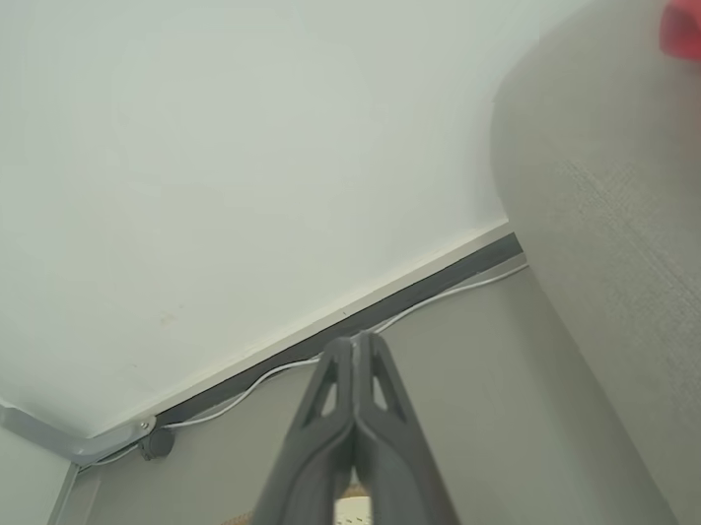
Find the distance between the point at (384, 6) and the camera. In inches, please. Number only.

21.0

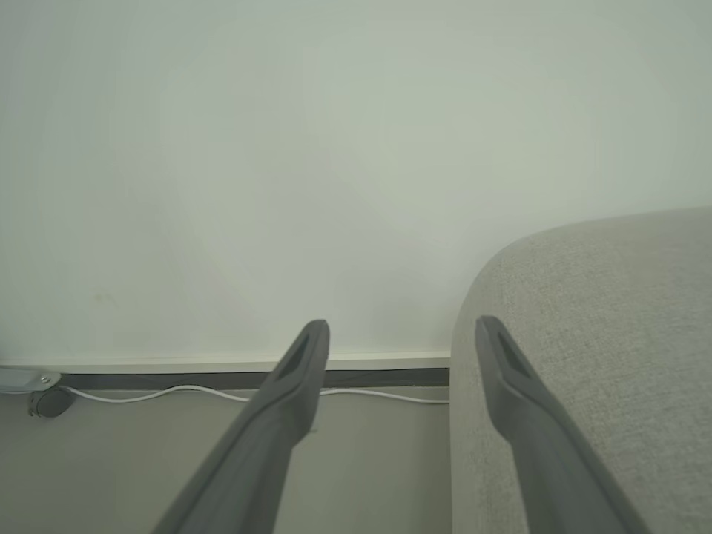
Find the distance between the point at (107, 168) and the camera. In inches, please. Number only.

18.3

